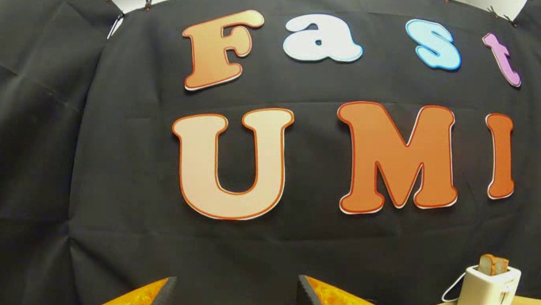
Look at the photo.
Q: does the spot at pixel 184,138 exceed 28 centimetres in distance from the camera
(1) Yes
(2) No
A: 1
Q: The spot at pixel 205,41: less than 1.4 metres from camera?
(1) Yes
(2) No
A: 1
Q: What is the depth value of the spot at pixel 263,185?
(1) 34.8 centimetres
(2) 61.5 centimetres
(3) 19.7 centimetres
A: 2
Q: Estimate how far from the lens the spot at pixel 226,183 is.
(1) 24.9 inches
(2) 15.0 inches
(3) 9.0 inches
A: 1
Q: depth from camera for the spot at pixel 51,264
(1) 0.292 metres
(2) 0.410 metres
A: 2
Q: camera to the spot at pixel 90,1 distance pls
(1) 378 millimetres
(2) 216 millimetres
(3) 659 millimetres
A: 3
